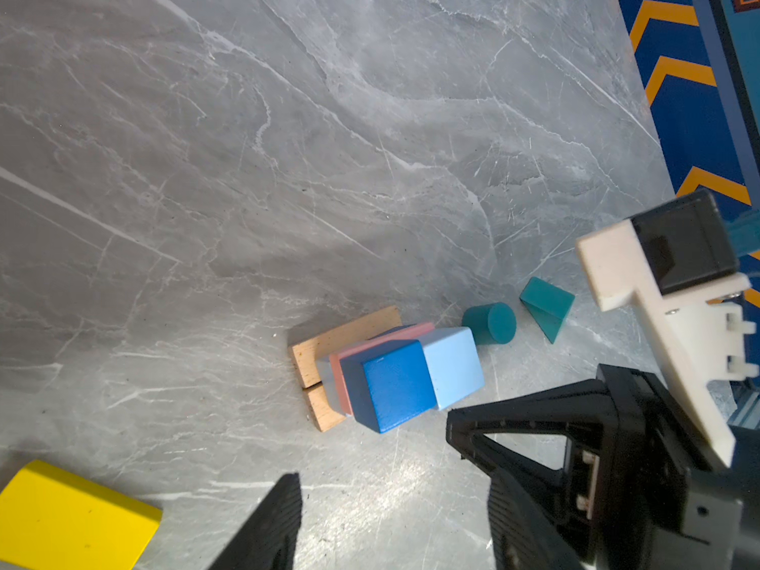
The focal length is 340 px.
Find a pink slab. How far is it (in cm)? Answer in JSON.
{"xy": [335, 368], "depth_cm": 17.1}
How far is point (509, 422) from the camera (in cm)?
16.6
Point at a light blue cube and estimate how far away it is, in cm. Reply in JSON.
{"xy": [454, 366], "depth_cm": 15.9}
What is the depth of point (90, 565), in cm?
15.3
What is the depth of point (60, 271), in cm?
16.8
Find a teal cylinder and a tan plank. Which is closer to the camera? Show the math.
Teal cylinder: pixel (491, 319), depth ≈ 25.5 cm
Tan plank: pixel (329, 419), depth ≈ 20.6 cm
Depths: 20.6 < 25.5
Closer to the camera: tan plank
